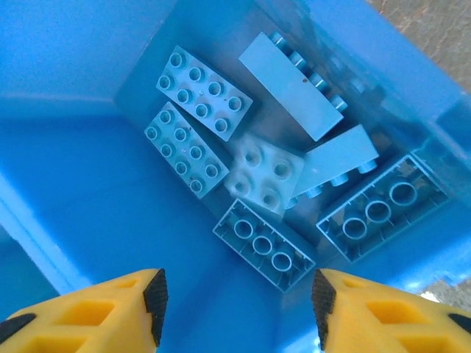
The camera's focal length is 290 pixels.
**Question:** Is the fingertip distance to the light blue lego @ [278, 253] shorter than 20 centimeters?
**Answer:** yes

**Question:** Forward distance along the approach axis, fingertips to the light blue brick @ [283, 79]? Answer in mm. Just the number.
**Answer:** 92

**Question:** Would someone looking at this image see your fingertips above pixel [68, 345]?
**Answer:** yes

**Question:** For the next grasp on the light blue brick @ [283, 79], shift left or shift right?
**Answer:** right

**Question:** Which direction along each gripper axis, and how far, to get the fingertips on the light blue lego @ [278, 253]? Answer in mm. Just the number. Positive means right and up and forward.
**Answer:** 25, -55, 76

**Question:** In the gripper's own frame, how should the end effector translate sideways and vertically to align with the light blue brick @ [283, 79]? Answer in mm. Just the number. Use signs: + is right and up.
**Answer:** 24, 51

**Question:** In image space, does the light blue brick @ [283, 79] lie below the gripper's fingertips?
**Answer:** no

